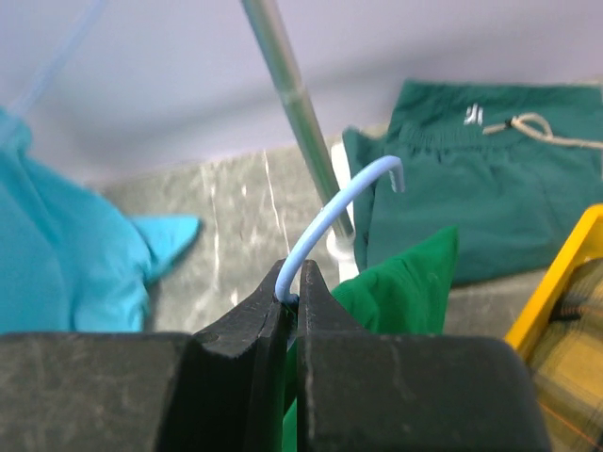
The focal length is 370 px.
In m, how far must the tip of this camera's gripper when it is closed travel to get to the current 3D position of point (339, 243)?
0.310

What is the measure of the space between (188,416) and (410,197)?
18.05 inches

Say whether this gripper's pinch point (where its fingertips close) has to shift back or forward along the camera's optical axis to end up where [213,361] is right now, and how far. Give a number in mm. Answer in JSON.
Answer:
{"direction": "back", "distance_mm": 107}

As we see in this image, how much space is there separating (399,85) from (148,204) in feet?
1.558

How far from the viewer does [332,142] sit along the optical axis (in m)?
0.633

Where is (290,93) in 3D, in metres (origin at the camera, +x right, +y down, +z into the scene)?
(-0.014, -0.101, 0.287)

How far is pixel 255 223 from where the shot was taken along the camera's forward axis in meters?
0.566

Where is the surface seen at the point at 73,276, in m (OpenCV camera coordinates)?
(-0.364, 0.081, 0.569)

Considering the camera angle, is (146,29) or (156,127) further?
(156,127)

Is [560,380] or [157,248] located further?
[157,248]

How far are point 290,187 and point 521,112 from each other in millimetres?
362

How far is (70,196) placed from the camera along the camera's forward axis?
605 mm

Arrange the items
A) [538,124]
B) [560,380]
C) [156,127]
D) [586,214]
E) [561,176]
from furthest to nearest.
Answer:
[156,127] → [538,124] → [561,176] → [586,214] → [560,380]

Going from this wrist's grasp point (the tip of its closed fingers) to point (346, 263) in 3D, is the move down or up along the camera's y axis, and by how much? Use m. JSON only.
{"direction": "down", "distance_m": 0.030}

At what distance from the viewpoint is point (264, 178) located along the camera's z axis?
619 mm

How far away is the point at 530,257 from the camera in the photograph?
1.317ft

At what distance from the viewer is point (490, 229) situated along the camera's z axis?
1.385ft

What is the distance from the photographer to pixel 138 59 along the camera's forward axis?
1.840 feet

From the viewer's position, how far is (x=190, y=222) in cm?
58.3

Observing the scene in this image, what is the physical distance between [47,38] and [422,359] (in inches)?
27.42

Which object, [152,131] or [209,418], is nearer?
[209,418]

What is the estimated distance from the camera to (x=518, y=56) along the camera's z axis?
549mm

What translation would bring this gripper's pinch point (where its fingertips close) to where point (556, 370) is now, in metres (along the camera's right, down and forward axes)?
(0.225, 0.111, 0.175)

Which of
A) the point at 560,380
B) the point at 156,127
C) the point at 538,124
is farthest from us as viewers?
the point at 156,127

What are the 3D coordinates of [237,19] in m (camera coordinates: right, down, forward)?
(-0.099, -0.286, 0.513)

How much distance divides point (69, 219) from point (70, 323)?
17.8 centimetres

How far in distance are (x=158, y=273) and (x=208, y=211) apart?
12.8 cm
